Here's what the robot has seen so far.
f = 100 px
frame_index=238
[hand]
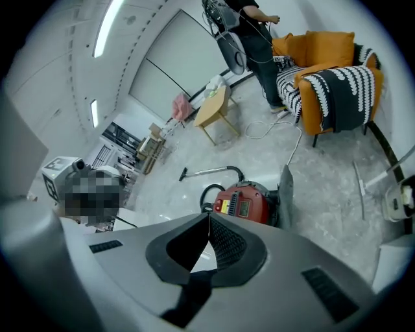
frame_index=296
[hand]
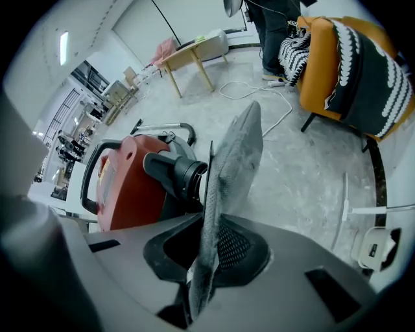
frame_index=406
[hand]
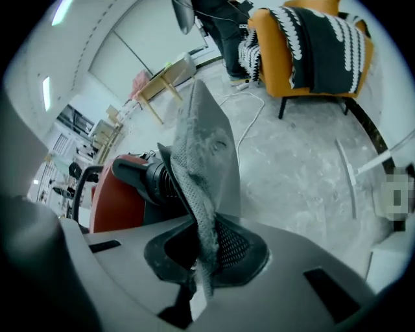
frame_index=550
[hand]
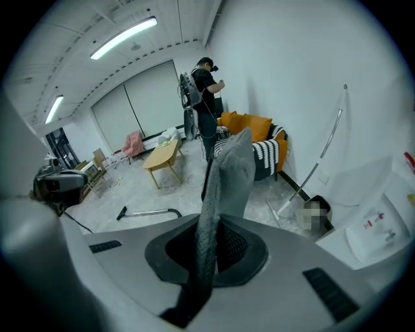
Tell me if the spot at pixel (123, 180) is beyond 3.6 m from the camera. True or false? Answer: False.
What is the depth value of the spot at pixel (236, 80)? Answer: The z-distance from the camera to the spot at pixel (236, 80) is 1.34 m.
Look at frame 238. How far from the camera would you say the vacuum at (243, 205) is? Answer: From where the picture was taken, the vacuum at (243, 205) is about 0.37 m away.
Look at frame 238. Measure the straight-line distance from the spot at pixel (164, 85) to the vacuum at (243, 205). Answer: Straight-line distance, the spot at pixel (164, 85) to the vacuum at (243, 205): 3.98 m.
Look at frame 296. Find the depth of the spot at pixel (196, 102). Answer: From the lens, the spot at pixel (196, 102) is about 0.85 m away.
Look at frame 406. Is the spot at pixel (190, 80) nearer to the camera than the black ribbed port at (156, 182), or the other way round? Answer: Comparing the black ribbed port at (156, 182) and the spot at pixel (190, 80), the smaller distance from the camera belongs to the black ribbed port at (156, 182).
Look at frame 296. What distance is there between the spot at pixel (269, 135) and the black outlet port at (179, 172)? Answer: Between the spot at pixel (269, 135) and the black outlet port at (179, 172), the distance is 0.57 m.
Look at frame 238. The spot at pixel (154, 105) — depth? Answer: The depth at the spot at pixel (154, 105) is 3.26 m.
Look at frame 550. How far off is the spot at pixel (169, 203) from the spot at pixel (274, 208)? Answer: A string stretched from the spot at pixel (274, 208) to the spot at pixel (169, 203) would measure 1.27 m.
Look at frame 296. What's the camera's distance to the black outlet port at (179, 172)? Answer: From the lens, the black outlet port at (179, 172) is about 0.12 m away.
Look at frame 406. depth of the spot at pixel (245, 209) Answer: Along the camera's viewing axis, the spot at pixel (245, 209) is 0.40 m out.
